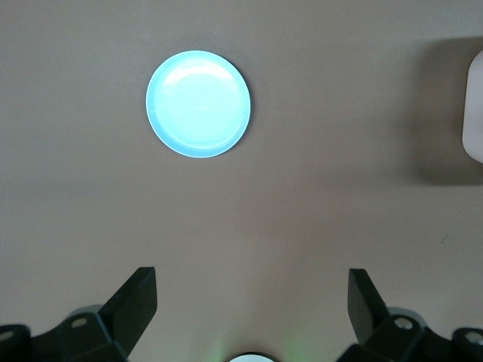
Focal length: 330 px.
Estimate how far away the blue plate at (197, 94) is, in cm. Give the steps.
Physical size ≈ 18.5 cm
Edges: (198, 50), (198, 157)
Apparent size = 157 - 50 = 107 px
Depth = focal length × physical size / apparent size = 330 × 18.5 / 107 = 57.1 cm
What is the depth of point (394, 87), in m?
0.564
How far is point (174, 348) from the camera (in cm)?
71.3
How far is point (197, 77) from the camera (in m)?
0.569
